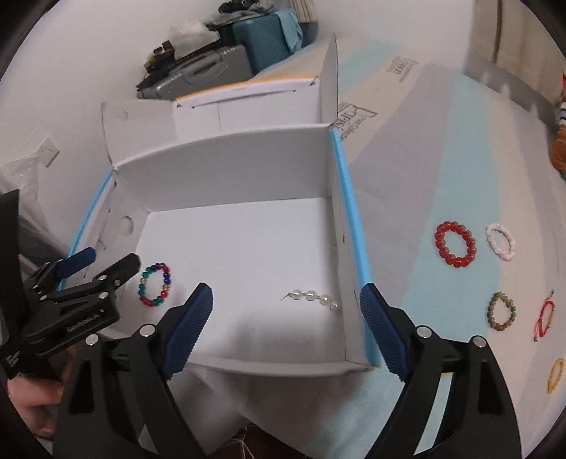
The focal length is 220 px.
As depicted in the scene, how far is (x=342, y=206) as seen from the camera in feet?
0.58

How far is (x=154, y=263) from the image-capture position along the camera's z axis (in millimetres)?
292

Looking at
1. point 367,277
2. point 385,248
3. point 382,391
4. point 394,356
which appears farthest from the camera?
point 385,248

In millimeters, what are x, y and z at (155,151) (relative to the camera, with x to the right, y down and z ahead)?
(-182, -107, 244)

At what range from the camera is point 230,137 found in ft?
0.77

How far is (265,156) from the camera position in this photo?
0.842 ft

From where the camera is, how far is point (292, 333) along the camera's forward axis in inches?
8.67

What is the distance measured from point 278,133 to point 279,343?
9.17 inches

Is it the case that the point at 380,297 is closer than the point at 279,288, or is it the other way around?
the point at 380,297

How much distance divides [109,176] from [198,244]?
189 mm

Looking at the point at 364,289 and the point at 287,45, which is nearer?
the point at 364,289

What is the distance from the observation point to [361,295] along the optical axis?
10.9 cm

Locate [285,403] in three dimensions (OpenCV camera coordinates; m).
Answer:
(-0.004, 0.188, 0.181)

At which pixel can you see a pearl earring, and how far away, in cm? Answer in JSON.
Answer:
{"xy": [313, 296], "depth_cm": 23.9}

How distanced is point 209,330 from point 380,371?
20.2cm

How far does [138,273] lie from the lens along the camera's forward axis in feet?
0.93

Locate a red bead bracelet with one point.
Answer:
[455,244]

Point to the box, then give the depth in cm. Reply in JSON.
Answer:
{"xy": [226, 170], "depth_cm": 27.5}

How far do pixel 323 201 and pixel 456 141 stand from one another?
0.39 metres

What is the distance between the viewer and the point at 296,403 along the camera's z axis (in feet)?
0.59
